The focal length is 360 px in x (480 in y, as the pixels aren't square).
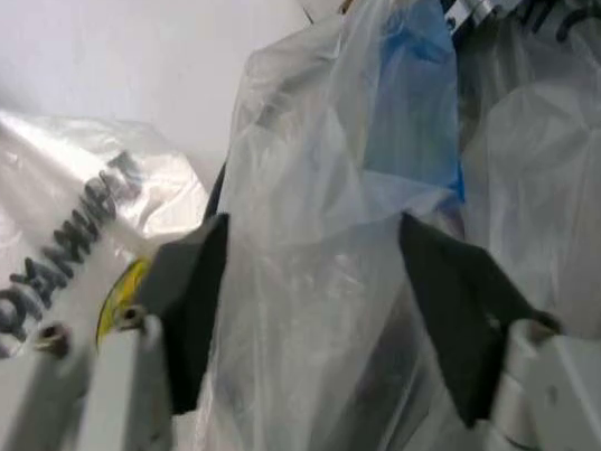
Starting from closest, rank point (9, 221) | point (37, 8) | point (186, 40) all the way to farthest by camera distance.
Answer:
point (9, 221), point (37, 8), point (186, 40)

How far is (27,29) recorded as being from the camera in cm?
38.6

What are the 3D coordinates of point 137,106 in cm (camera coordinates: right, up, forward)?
(-19.9, 10.8, 43.5)

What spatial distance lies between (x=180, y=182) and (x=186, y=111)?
169mm

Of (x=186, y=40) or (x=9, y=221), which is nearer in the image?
(x=9, y=221)

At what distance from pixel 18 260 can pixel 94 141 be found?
105 millimetres

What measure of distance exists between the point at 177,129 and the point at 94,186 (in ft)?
0.52

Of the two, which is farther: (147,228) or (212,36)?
(212,36)

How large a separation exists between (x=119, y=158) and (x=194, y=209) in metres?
0.08

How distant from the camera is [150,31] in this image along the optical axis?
47.3 cm

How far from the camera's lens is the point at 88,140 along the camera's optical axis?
330 mm

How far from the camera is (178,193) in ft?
1.08

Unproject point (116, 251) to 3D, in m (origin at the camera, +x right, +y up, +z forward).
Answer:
(-0.192, -0.020, 0.369)

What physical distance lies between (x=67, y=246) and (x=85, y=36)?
7.98 inches

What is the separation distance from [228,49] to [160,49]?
4.14 inches

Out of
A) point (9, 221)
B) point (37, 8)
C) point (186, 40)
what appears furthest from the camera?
point (186, 40)

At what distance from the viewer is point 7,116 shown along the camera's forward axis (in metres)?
0.32

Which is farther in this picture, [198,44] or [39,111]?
[198,44]

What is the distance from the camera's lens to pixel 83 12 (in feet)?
1.40

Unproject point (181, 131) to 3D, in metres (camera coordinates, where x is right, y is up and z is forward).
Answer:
(-0.153, 0.091, 0.464)

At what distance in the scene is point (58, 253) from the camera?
335mm

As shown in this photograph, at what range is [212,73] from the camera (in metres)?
0.51

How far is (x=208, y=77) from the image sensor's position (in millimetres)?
507
